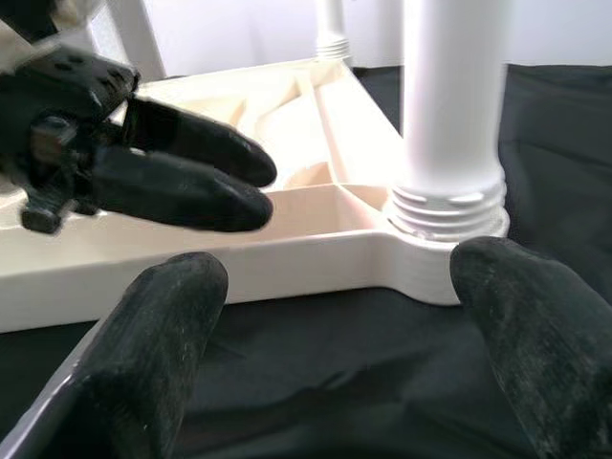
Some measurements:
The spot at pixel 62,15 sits 13.7 centimeters from the camera.
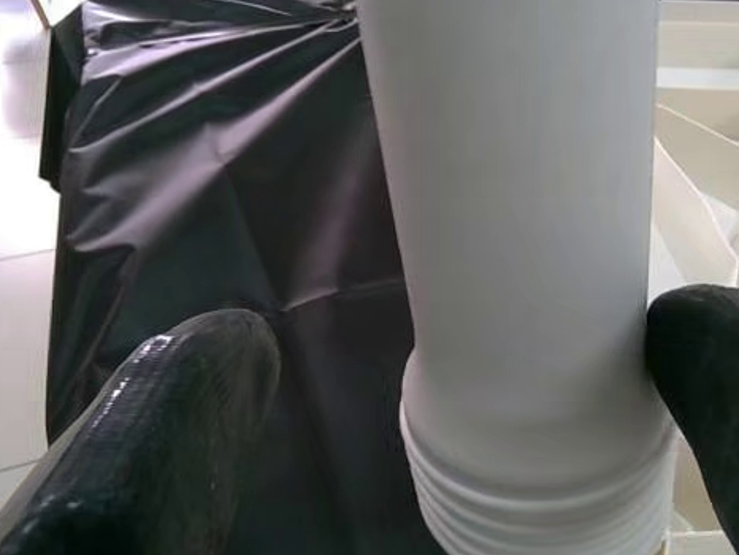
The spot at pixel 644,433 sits 9.3 centimeters from the camera.
